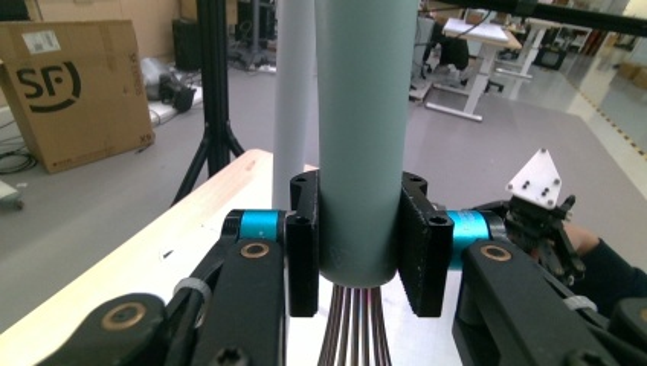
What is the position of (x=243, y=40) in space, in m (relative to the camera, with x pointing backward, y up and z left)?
(-3.497, 1.513, 0.852)

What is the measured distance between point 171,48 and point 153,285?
296.6 cm

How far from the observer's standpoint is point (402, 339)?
1.376 feet

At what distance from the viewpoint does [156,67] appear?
2.201m

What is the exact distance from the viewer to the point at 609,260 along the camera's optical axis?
451 mm

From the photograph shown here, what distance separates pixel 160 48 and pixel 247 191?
2.704m

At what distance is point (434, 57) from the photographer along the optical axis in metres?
4.065

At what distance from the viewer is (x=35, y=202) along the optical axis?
1374 millimetres

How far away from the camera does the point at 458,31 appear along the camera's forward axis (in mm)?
2841

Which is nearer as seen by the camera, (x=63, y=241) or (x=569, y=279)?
(x=569, y=279)

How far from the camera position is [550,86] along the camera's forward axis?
472.6cm

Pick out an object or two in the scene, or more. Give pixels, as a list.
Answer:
- dark wires (354, 336)
- handle (359, 138)

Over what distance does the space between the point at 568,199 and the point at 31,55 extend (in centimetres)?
177.8

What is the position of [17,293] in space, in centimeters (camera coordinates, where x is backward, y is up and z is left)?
(-103.9, -34.9, 96.6)

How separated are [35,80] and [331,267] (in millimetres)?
1769

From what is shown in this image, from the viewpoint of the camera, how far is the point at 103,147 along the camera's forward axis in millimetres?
1650

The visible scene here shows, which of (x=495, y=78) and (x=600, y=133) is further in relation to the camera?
(x=495, y=78)

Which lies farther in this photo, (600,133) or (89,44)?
(600,133)
